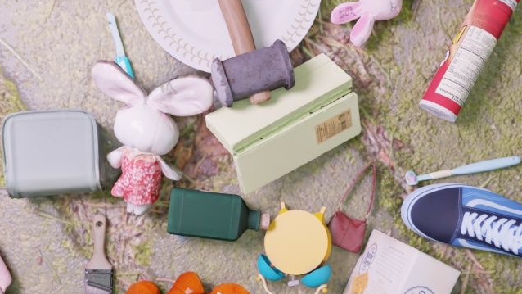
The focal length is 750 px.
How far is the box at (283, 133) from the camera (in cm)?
95.2
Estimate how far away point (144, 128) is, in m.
0.905
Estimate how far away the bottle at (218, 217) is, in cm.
97.9
